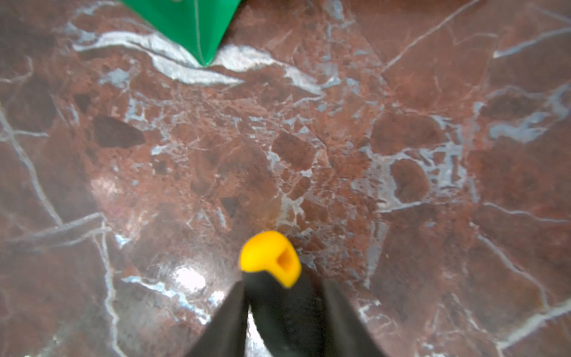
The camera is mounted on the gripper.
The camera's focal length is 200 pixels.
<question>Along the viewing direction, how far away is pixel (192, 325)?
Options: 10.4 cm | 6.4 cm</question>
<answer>10.4 cm</answer>
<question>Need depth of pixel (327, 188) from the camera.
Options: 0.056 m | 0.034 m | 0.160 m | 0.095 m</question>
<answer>0.095 m</answer>
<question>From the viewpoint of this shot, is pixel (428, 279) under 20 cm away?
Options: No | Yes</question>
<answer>Yes</answer>
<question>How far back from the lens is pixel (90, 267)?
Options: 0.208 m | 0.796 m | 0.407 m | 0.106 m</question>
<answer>0.106 m</answer>
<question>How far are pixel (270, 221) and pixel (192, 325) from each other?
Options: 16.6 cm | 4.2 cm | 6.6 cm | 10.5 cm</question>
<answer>6.6 cm</answer>
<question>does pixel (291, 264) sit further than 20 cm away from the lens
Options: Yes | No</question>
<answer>No</answer>
